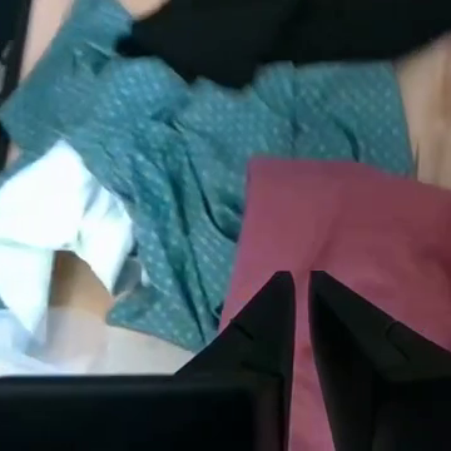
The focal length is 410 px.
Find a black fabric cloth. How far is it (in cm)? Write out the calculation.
Position in the image: (214, 38)
Edge pixels: (118, 43), (427, 43)
Size in the image = 427 - 118 = 309 px
Real size: about 22.5 cm
Depth = focal length * real size / size in the image = 410 * 22.5 / 309 = 29.9 cm
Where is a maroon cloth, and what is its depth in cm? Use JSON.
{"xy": [345, 219], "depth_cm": 22.1}
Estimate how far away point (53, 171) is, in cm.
27.4
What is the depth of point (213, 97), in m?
0.27
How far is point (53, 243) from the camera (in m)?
0.29
